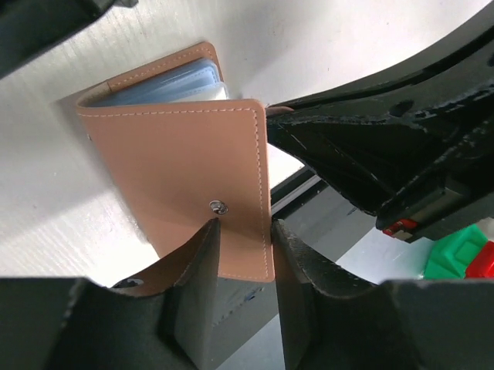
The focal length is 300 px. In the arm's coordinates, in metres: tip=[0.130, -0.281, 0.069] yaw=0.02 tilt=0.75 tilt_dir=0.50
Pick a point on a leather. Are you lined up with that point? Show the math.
Leather: at (175, 157)
Going straight down, the gripper lands at: (246, 224)
Offset right in the picture ≈ -0.021 m
Offset up in the picture ≈ 0.035 m
Picture right, in the arm's axes = (cos(yaw), sin(yaw)) = (cos(0.02), sin(0.02)) = (1.000, 0.020)
Picture up, in the arm's axes = (-sin(yaw), cos(yaw)) = (-0.020, 1.000)
Move = offset right * picture right + offset up * picture up = -0.021 * (1.000, 0.020) + 0.035 * (-0.020, 1.000) = (-0.022, 0.035) m
Target = tip + move = (0.130, -0.281) + (-0.022, 0.035) = (0.108, -0.246) m
Distance to move = sqrt((-0.022)^2 + 0.035^2) = 0.041 m
Lined up (within 0.02 m)? 0.041 >= 0.02, so no
